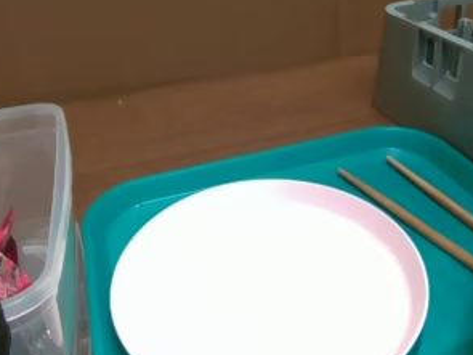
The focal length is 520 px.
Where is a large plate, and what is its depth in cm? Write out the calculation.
Pixel: (266, 293)
Opposite edges: (109, 297), (427, 297)
Size in pixels = 427 - 109 = 318 px
Actual size ≈ 17.8 cm
Depth = focal length * actual size / size in pixels = 520 * 17.8 / 318 = 29.1 cm
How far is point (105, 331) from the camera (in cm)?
29.5
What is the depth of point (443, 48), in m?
0.440
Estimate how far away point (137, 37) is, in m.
0.581
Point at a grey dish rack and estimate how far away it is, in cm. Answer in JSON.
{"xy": [449, 53], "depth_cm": 43.6}
